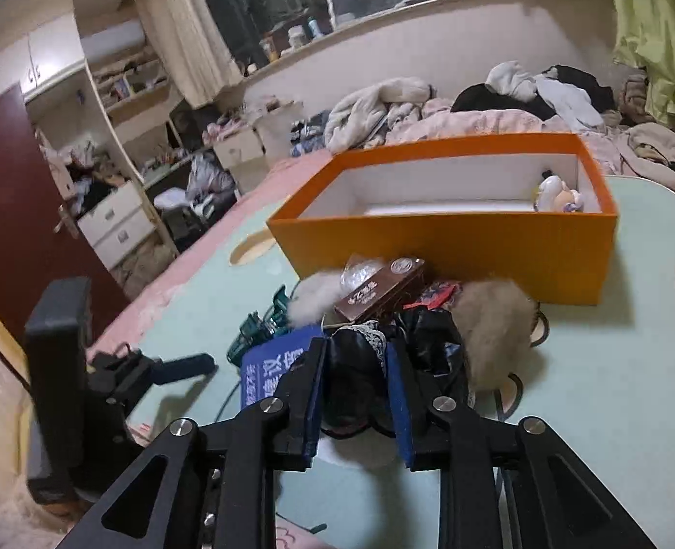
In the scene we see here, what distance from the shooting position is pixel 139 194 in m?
1.53

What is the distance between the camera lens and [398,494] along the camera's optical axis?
0.12 metres

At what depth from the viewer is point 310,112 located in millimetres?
1493

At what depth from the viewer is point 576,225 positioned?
0.13 metres

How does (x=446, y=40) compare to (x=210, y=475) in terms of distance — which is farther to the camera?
(x=446, y=40)

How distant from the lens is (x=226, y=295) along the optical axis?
1.106ft

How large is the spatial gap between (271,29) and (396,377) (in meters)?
1.96

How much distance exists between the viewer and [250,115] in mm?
1295

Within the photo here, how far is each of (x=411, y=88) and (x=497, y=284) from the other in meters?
1.21

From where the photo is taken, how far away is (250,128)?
1.31 metres

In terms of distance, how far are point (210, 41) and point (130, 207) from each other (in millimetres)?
1128

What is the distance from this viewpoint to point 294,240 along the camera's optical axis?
254mm

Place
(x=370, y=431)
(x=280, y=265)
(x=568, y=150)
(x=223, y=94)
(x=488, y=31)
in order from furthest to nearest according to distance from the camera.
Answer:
(x=223, y=94)
(x=488, y=31)
(x=280, y=265)
(x=568, y=150)
(x=370, y=431)

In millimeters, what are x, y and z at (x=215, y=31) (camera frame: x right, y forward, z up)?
(-782, 1284, 1491)

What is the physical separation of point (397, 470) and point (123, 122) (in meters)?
2.43

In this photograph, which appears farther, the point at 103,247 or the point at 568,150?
the point at 103,247

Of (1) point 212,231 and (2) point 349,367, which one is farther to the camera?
(1) point 212,231

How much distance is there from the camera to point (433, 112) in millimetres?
1057

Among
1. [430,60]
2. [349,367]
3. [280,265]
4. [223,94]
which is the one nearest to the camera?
[349,367]

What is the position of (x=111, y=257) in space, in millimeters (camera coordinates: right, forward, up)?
(-1366, 1432, 96)

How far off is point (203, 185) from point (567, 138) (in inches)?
65.58

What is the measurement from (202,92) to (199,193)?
0.72 meters

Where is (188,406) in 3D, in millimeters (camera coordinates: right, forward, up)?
(-133, 223, -117)
